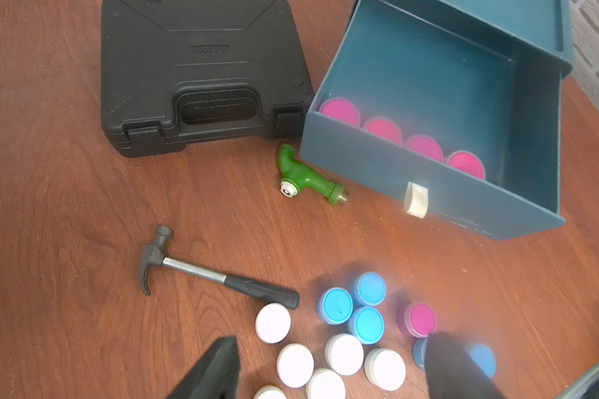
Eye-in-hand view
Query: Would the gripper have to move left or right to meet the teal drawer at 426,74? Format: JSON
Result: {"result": "right"}
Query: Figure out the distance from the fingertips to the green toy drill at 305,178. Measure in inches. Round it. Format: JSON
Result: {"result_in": 12}
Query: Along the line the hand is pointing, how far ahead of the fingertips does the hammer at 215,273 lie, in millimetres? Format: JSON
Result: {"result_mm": 188}
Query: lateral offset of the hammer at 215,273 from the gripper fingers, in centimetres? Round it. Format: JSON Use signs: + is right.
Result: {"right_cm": -13}
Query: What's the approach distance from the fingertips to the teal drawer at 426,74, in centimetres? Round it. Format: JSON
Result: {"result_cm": 26}
